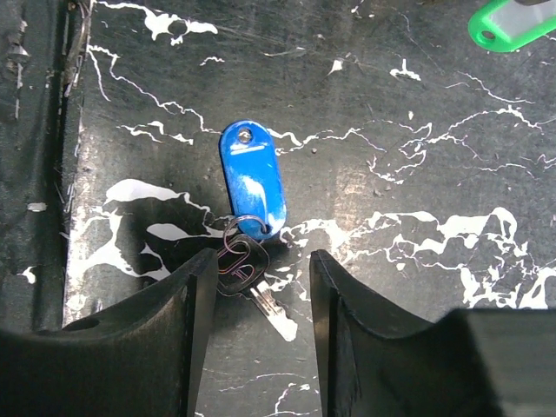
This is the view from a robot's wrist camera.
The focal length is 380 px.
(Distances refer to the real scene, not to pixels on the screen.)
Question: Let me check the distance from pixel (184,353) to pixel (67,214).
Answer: Around 0.077 metres, point to point.

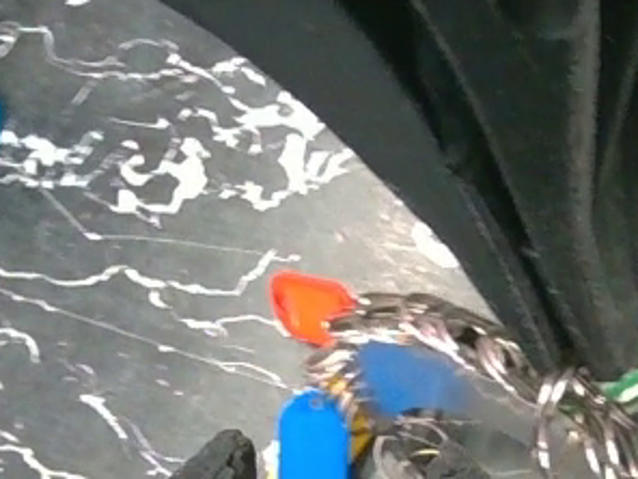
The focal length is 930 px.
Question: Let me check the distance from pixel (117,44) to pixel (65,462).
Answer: Around 0.174 metres, point to point.

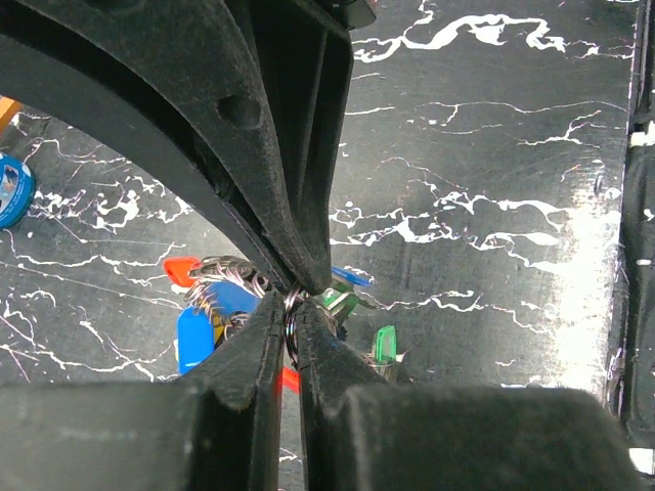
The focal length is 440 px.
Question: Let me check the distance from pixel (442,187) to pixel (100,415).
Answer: Around 0.257 metres, point to point.

